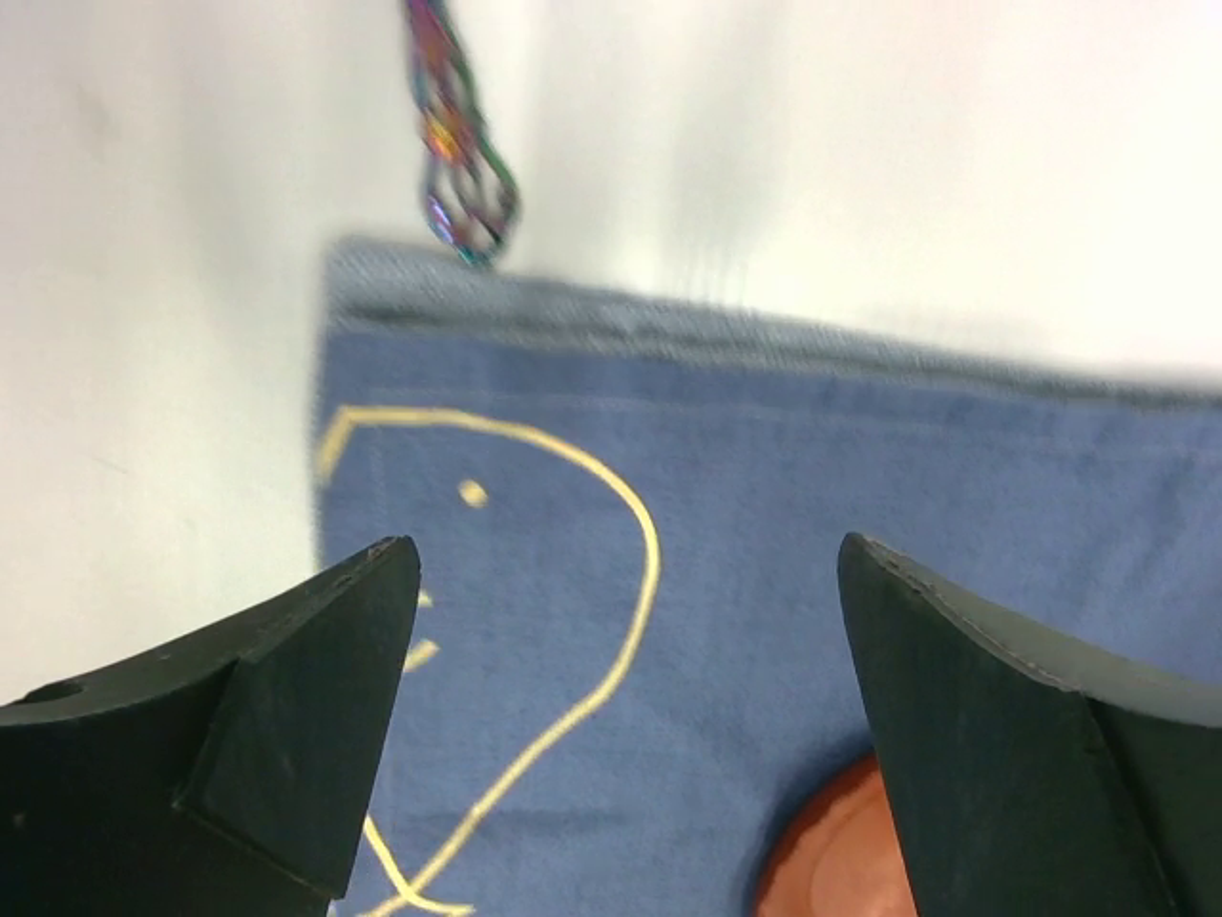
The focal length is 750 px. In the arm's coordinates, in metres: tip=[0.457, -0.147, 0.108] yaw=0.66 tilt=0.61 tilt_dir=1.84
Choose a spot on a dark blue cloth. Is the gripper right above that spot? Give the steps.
Dark blue cloth: at (1075, 511)
Where the gripper would land: (557, 441)
Gap right in the picture ≈ 0.197 m
Gap up in the picture ≈ -0.043 m
Picture right, in the arm's axes = (cos(yaw), sin(yaw)) = (cos(0.66), sin(0.66)) = (0.790, 0.613)
Picture up, in the arm's axes = (-sin(yaw), cos(yaw)) = (-0.613, 0.790)
Move = gap right * picture right + gap up * picture up = 0.197 * (0.790, 0.613) + (-0.043) * (-0.613, 0.790) = (0.182, 0.087) m
New position = tip + move = (0.457, -0.147) + (0.182, 0.087) = (0.639, -0.060) m
Distance to move = sqrt(0.182^2 + 0.087^2) = 0.202 m
Lined up (within 0.02 m)? 0.202 >= 0.02, so no
